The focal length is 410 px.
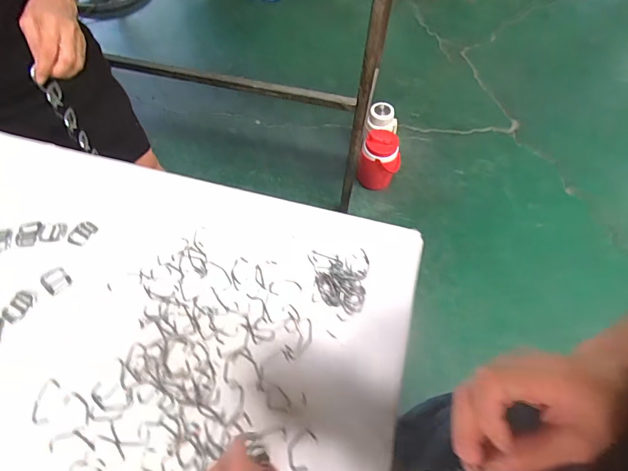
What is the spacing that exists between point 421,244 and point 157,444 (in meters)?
0.35

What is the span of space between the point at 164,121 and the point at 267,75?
1.863 feet

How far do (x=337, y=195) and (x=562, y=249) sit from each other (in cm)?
80.3

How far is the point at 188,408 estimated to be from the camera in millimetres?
391

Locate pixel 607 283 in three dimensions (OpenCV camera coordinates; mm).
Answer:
(982, 159, 1371)

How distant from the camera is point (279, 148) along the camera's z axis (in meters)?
1.58

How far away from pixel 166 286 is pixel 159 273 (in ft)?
0.06

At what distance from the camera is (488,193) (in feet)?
4.94

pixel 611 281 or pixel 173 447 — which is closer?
pixel 173 447

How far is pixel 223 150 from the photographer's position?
5.235ft

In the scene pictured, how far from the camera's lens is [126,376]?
0.40 meters

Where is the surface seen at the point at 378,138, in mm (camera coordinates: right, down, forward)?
(213, -320, 1347)

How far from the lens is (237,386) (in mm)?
403

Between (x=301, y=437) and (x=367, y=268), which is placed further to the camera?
(x=367, y=268)

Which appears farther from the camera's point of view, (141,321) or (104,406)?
(141,321)

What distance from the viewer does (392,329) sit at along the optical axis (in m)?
0.44

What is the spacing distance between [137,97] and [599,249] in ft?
6.08

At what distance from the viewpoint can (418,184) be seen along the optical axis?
152.6 cm

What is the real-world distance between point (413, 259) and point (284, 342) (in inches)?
6.99

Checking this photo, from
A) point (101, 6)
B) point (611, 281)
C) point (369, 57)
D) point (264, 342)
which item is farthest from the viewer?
point (101, 6)

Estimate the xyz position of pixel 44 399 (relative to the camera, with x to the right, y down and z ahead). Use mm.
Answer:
(-257, 156, 390)

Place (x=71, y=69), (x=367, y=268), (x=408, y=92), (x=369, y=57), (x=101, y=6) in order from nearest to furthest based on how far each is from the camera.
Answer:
(x=367, y=268) → (x=71, y=69) → (x=369, y=57) → (x=408, y=92) → (x=101, y=6)

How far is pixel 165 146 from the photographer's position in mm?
1528
